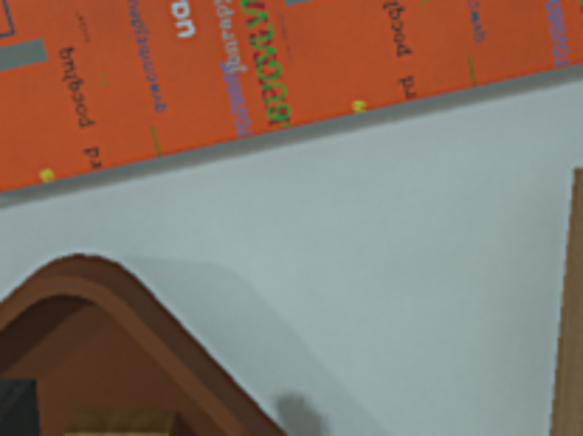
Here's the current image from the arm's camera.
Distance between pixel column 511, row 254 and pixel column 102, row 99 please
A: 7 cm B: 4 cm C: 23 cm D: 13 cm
D
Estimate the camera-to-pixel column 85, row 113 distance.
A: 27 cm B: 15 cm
A
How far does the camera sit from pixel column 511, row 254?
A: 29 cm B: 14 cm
A
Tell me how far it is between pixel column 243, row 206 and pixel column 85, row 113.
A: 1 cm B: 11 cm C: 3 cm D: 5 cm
D
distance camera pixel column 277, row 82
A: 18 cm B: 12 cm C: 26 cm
C
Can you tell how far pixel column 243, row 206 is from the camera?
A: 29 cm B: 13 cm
A
